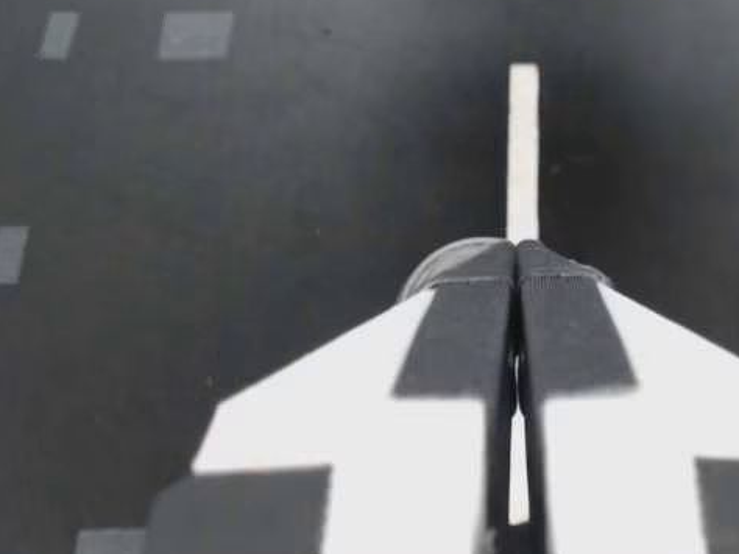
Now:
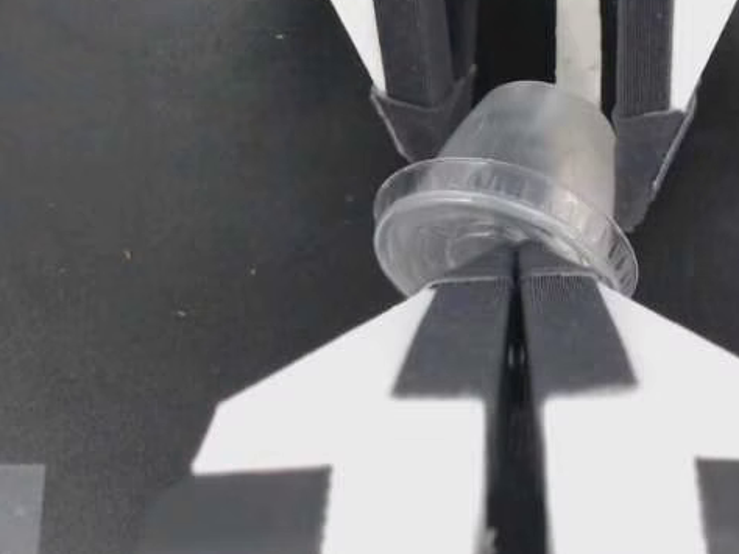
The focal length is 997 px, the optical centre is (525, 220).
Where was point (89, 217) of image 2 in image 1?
[184, 355]
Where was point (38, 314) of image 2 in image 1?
[146, 422]
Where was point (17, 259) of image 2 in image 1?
[132, 384]
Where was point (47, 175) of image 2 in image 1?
[155, 326]
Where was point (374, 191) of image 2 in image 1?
hidden
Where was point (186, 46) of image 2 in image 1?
[254, 237]
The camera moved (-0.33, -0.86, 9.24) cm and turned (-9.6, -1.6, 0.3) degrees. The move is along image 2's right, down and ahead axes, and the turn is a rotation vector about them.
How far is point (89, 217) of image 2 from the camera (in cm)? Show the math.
Same point in image 1: (184, 355)
Lens distortion: small
Corrected for the turn = (184, 355) rotated by (9.6, 1.6, -0.3) degrees = (218, 188)
Disparity in x = 218 - 89 = 129 px
Pixels from centre = 218 - 525 = -307 px
Depth = (focal length · move right - pixels from centre · move ahead) / disparity = (997 · (-0.33) - (-307) · 9.24) / 129 = (-329.01 - (-2836.68)) / 129 = 2507.67 / 129 = 19.4 cm
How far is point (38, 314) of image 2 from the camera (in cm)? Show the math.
Same point in image 1: (146, 422)
Lens distortion: small
Corrected for the turn = (146, 422) rotated by (9.6, 1.6, -0.3) degrees = (185, 253)
Disparity in x = 185 - 38 = 147 px
Pixels from centre = 185 - 525 = -340 px
Depth = (focal length · move right - pixels from centre · move ahead) / disparity = (997 · (-0.33) - (-340) · 9.24) / 147 = (-329.01 - (-3141.6)) / 147 = 2812.59 / 147 = 19.1 cm
